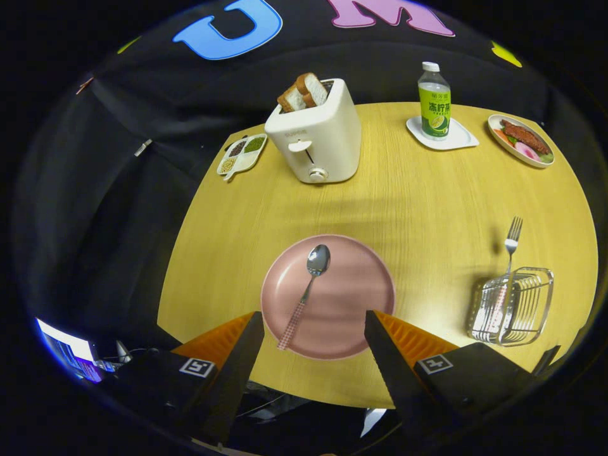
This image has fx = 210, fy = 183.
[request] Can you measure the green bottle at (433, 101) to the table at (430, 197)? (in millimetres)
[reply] roughly 209mm
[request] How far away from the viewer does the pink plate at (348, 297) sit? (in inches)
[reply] roughly 10.8in
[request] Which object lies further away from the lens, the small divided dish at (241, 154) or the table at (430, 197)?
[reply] the small divided dish
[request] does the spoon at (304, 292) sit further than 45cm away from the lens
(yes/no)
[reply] no
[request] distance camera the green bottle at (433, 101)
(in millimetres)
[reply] roughly 243mm
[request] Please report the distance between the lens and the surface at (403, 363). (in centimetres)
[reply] roughly 7.0cm
